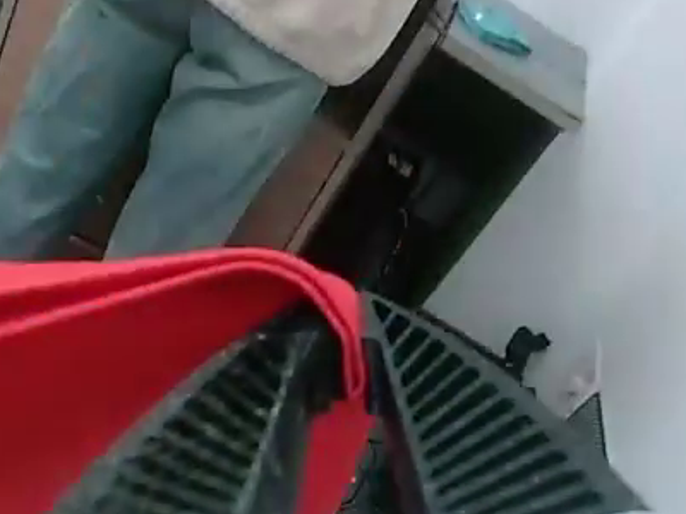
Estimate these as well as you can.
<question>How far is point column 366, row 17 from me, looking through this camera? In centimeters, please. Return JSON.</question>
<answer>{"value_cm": 79.9}</answer>
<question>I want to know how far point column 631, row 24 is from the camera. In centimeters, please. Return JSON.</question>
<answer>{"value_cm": 154.5}</answer>
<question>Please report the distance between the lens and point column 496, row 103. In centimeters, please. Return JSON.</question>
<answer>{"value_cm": 145.0}</answer>
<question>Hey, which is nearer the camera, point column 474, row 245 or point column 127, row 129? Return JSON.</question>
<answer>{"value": "point column 127, row 129"}</answer>
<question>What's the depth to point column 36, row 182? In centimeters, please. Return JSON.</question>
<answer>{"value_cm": 99.0}</answer>
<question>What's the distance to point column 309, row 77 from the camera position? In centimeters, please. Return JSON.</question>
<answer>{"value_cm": 86.8}</answer>
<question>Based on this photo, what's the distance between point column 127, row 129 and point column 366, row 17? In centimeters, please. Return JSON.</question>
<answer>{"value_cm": 34.0}</answer>
